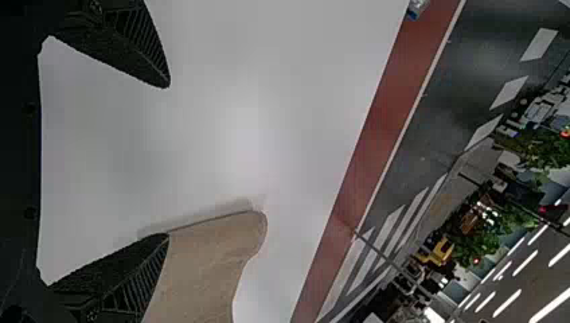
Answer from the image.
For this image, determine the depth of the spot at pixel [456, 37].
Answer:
Looks like 2667 mm.
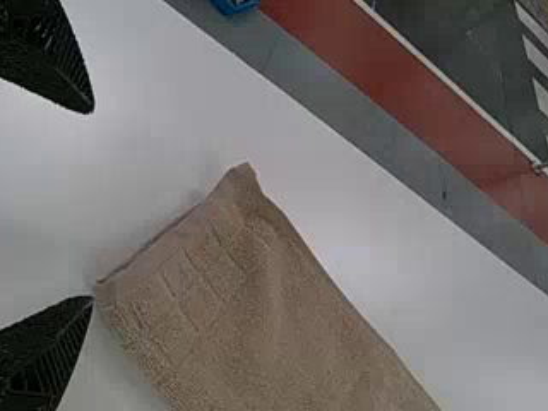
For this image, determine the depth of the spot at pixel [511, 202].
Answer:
Looks like 2616 mm.
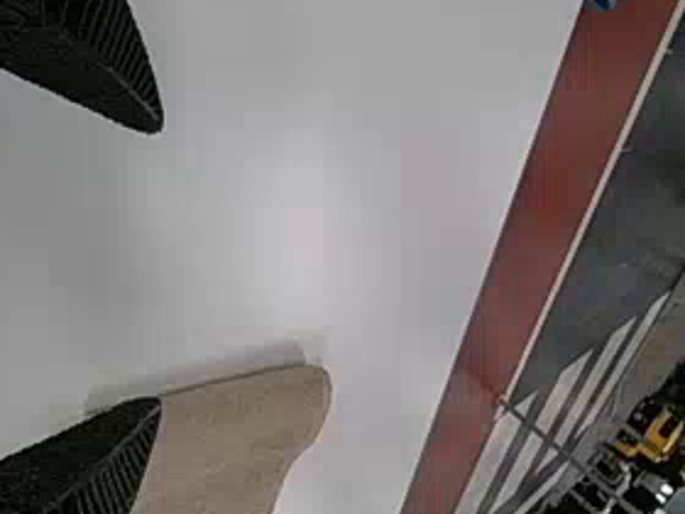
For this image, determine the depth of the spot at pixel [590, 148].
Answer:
Looks like 2514 mm.
